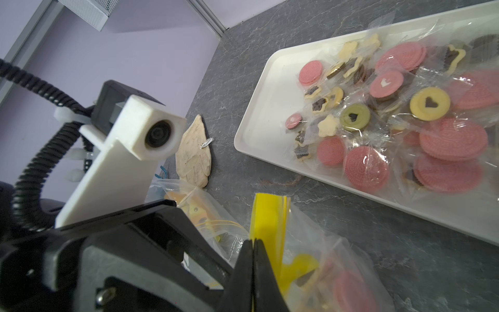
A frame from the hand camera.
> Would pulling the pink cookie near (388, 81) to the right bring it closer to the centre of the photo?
no
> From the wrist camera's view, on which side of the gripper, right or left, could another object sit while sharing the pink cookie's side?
right
